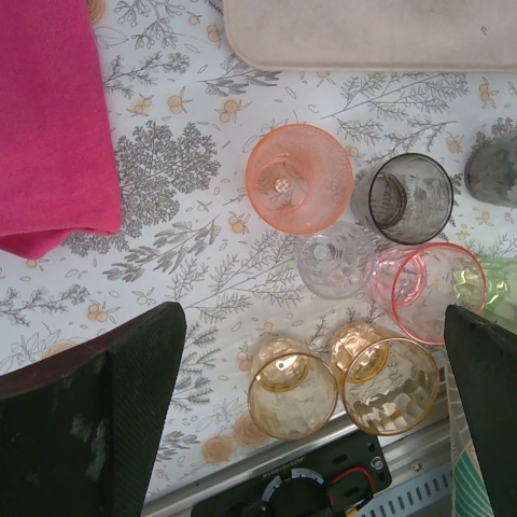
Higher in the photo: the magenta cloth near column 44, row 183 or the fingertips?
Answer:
the magenta cloth near column 44, row 183
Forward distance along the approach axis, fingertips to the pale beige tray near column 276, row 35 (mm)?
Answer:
approximately 308 mm
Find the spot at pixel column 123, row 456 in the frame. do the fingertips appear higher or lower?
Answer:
higher
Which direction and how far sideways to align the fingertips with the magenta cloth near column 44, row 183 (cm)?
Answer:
20.5 cm left
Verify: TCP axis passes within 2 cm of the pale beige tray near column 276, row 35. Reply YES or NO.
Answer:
NO
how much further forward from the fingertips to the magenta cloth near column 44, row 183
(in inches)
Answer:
approximately 6.5 in
